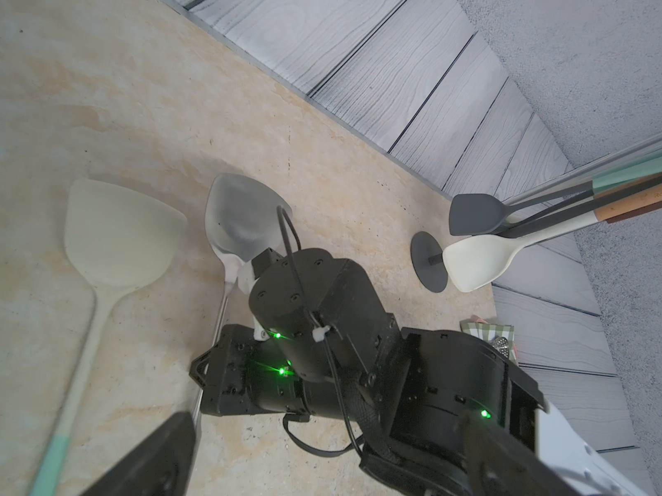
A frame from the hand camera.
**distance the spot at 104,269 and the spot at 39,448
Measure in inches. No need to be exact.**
6

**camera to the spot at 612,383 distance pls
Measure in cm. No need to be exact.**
63

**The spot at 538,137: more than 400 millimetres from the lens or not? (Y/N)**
Y

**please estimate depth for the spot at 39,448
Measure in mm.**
202

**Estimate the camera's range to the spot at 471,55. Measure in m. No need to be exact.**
0.52

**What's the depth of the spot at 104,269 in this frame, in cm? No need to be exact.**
26

